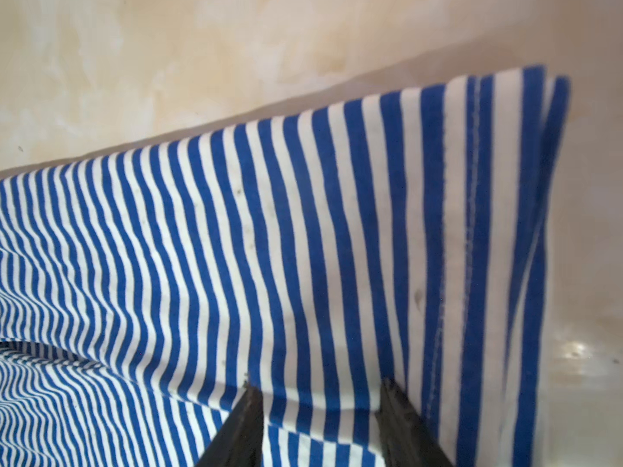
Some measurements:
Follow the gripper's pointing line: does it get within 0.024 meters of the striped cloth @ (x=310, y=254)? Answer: nope
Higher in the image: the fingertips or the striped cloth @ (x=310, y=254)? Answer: the striped cloth @ (x=310, y=254)
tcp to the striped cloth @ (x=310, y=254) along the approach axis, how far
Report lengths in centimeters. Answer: 2.2
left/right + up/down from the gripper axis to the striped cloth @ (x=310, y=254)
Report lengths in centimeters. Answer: left: 0.5, up: 4.0
